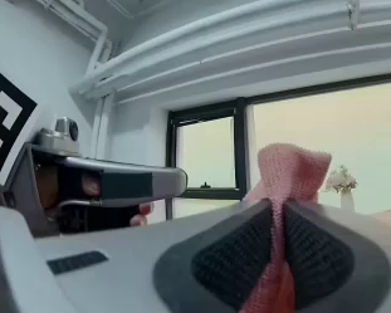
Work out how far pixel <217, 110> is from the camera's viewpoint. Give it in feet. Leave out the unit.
6.5
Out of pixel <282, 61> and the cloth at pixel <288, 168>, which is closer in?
cloth at pixel <288, 168>
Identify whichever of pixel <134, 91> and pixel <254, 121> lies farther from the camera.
pixel <134, 91>
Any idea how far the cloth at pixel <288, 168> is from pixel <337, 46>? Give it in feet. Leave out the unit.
5.1
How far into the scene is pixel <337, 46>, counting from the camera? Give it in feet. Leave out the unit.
3.2
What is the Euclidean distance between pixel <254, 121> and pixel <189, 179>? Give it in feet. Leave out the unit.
3.2
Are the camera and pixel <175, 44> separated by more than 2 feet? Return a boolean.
True
